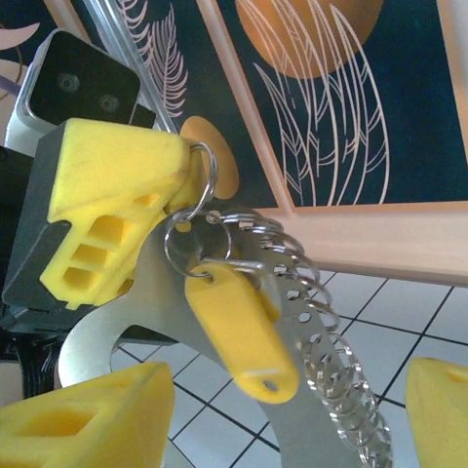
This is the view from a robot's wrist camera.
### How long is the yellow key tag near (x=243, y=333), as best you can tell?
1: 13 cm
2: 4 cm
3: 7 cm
2: 4 cm

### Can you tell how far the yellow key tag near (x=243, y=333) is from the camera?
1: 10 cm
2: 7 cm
1: 10 cm

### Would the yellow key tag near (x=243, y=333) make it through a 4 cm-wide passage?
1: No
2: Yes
2: Yes

